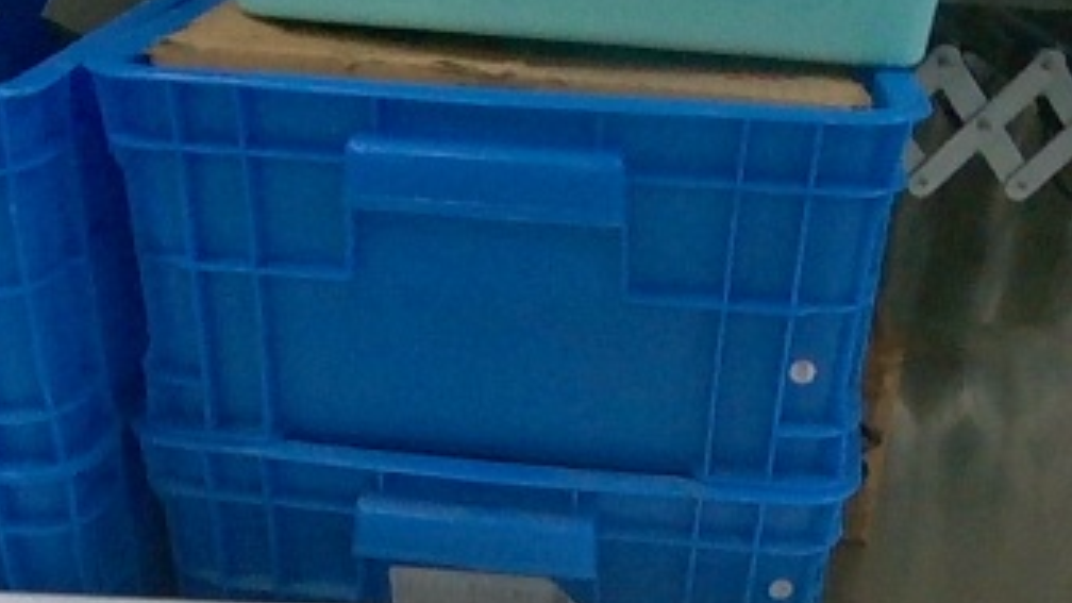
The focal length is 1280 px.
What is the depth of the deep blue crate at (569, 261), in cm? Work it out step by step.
Actual span ≈ 29.0 cm
Endpoints: (139, 241), (875, 276)
Span in the image = √((875 − 139)² + (276 − 241)²) = 737 px
Distance from the camera = focal length × actual span / span in the image = 1280 × 29.0 / 737 = 50.4 cm
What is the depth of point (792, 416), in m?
0.525
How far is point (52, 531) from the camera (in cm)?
53.7
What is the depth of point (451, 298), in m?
0.508
